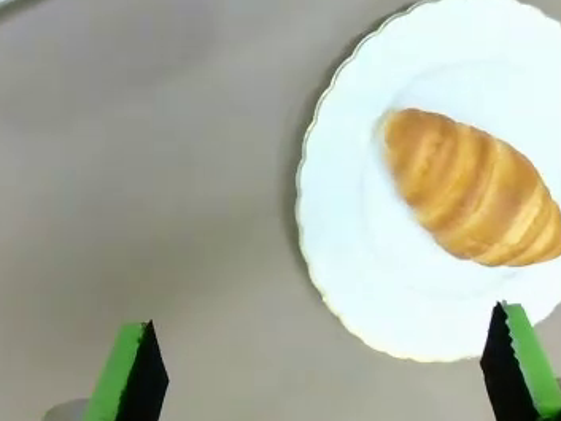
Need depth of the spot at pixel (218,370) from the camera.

Roughly 329 millimeters.

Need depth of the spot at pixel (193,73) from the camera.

Roughly 285 millimeters.

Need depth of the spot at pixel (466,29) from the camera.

Roughly 302 millimeters.

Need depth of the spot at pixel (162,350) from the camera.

Roughly 318 millimeters.

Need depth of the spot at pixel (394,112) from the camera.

Roughly 306 millimeters.

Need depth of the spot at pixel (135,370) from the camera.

Roughly 124 millimeters.

